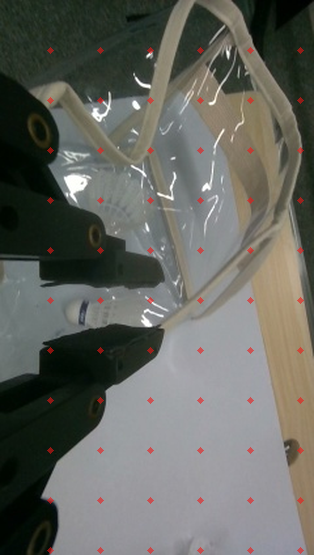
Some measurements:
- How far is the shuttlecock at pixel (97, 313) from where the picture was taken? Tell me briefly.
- About 11.6 in from the camera.
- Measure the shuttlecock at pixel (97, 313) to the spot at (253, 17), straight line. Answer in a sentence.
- It comes to 53.7 in.
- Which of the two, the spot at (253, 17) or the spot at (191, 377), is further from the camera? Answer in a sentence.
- It would be the spot at (253, 17).
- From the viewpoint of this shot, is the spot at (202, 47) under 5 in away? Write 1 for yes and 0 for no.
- 0
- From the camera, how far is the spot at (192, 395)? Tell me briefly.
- 14.5 in.
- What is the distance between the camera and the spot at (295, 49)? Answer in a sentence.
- Its depth is about 45.5 in.
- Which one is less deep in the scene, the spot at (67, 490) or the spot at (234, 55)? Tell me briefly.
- The spot at (234, 55), I think.
